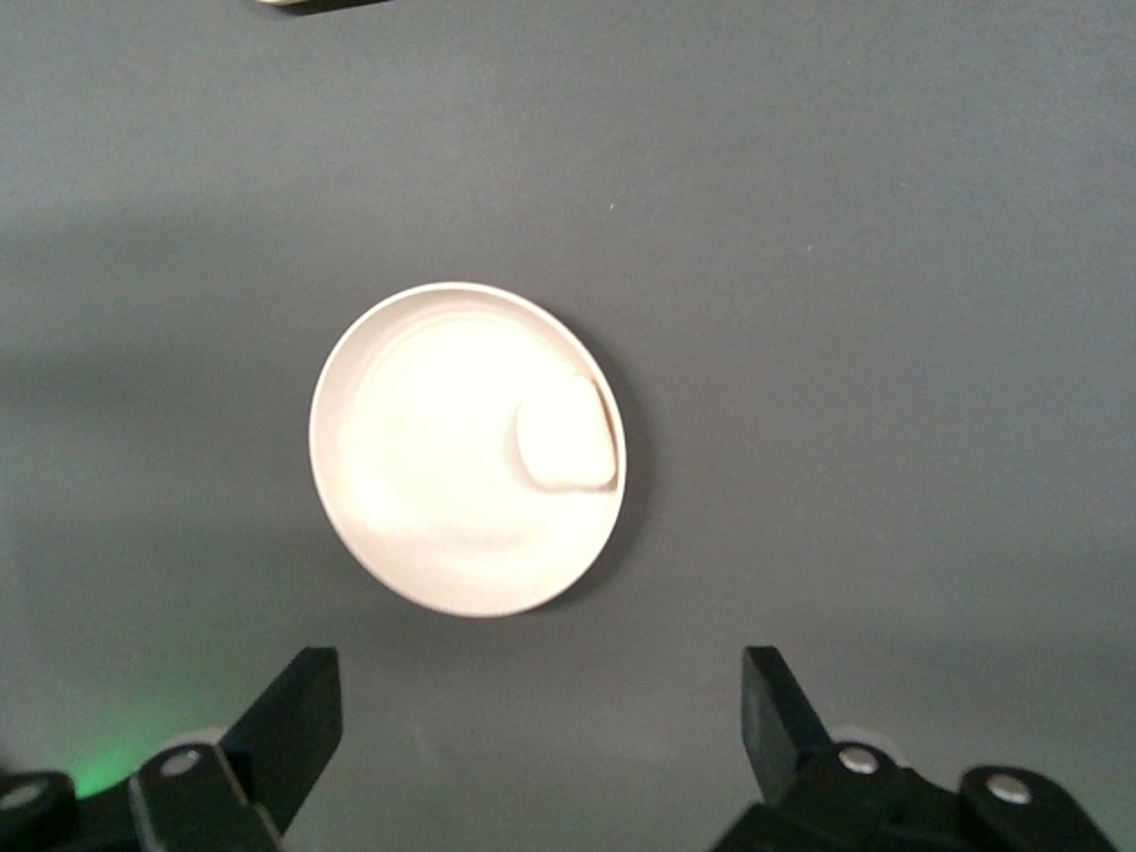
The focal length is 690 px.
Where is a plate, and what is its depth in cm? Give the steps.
Position in the image: (428, 462)
Edges: (468, 284), (468, 616)
Size in pixels = 616 - 284 = 332 px
Physical size ≈ 19.5 cm
Depth = focal length * physical size / size in pixels = 690 * 19.5 / 332 = 40.5 cm
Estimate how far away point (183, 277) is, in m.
0.446
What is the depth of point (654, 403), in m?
0.391
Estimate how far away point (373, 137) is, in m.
0.401
